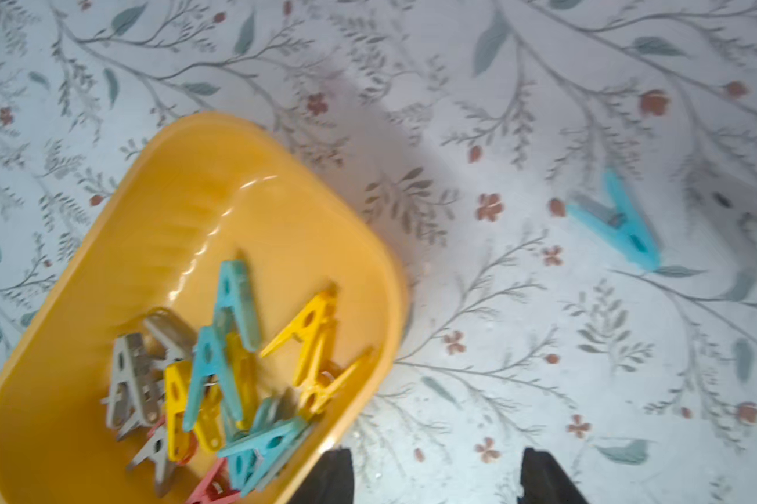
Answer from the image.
Prompt: Trimming a strip off just one side edge, which side, right or left, would you crop to cut out the grey clothespin near <132, 399> but keep the teal-blue plastic clothespin near <623, 230>?
Response: left

Prompt: If you listed the objects in the order a Hebrew reader scans a line, which comes first, the teal clothespin near <209, 363> or the teal-blue plastic clothespin near <623, 230>?
Response: the teal-blue plastic clothespin

